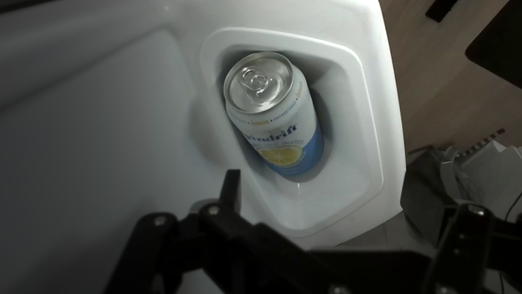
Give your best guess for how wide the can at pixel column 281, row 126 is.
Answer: Roughly 0.067 m.
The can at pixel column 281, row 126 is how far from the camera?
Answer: 0.241 m.
